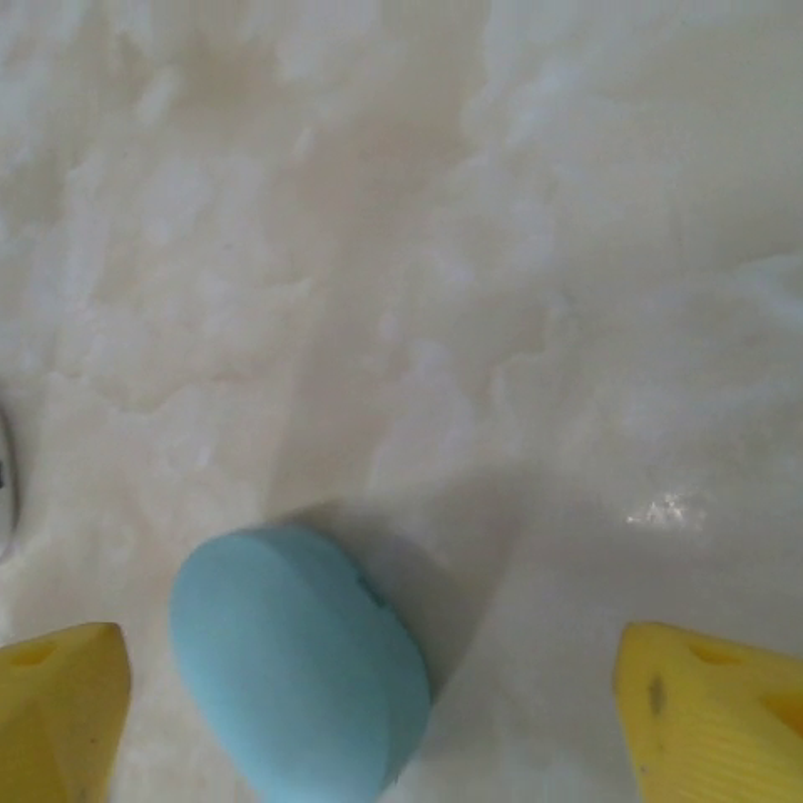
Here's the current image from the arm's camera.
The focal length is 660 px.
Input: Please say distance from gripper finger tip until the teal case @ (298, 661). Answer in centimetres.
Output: 3
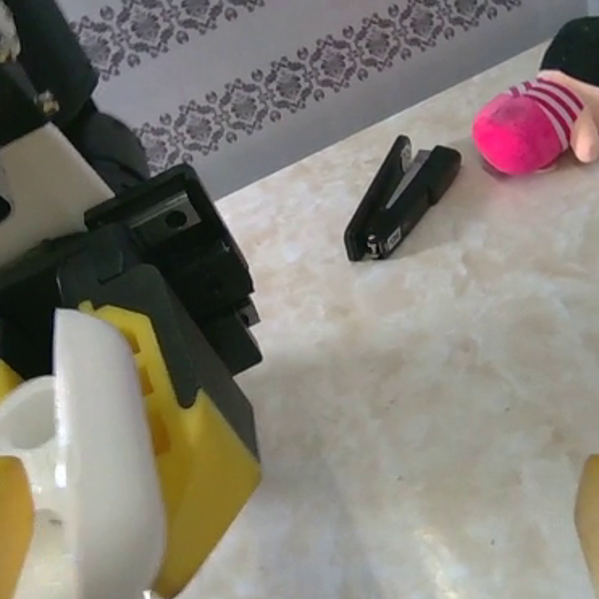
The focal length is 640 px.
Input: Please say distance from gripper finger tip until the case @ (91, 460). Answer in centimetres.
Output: 3
